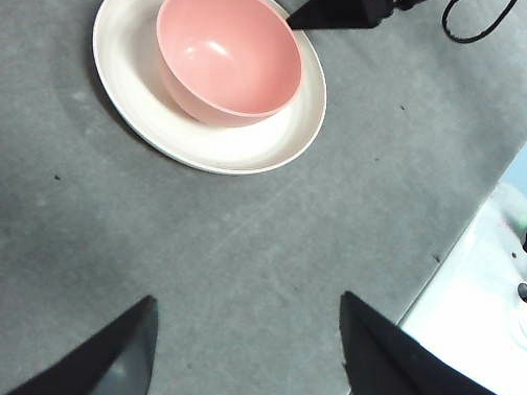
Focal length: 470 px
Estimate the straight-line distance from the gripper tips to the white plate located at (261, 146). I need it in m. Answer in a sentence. The Euclidean distance from the gripper fingertips to the white plate is 0.290 metres.
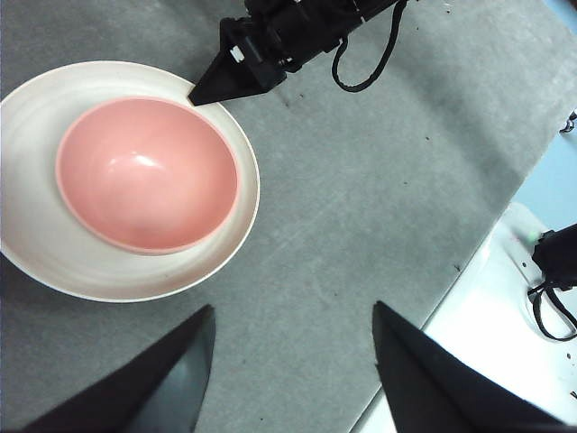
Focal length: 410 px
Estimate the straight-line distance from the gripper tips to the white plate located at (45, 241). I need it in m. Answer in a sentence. The Euclidean distance from the gripper fingertips to the white plate is 0.217 metres.
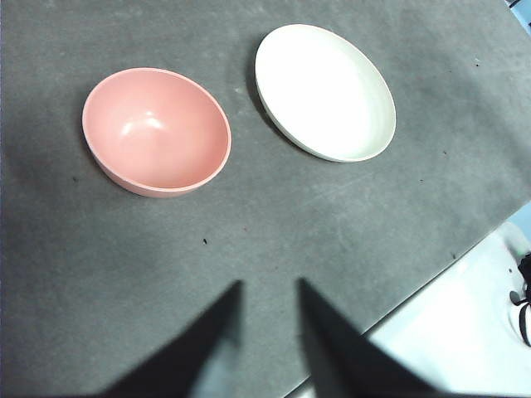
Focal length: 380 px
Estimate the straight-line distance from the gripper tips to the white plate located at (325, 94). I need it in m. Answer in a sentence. The Euclidean distance from the gripper fingertips to the white plate is 0.416 metres.
